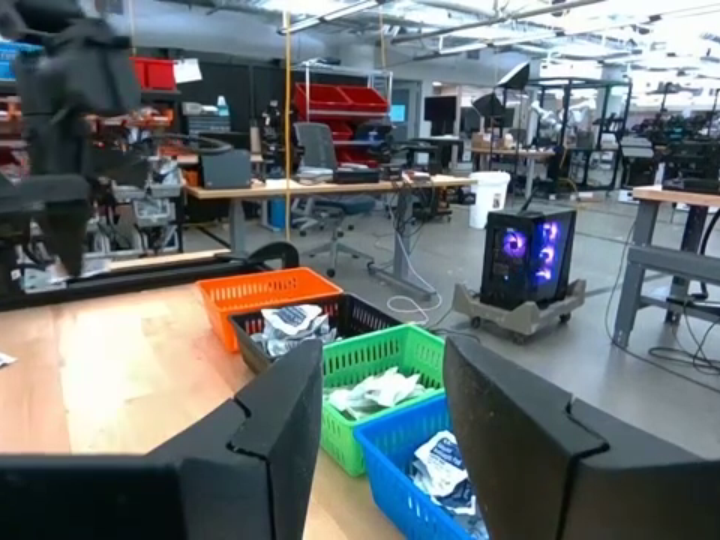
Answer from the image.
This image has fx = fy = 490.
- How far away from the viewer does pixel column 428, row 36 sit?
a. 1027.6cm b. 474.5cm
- b
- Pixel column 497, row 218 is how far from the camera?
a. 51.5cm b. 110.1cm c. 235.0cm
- c
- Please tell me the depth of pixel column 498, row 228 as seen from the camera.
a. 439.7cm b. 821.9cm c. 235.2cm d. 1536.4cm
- c
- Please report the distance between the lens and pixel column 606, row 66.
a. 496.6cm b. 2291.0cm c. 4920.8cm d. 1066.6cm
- a
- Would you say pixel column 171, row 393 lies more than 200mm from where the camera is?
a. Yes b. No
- a
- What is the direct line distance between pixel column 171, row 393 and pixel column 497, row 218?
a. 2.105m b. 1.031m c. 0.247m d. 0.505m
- a
